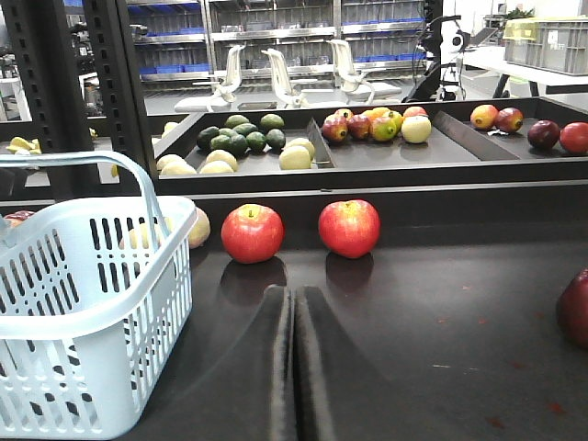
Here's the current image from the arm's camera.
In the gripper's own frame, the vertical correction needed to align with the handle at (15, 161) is 3.9 cm down.
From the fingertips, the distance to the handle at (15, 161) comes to 39.5 cm.
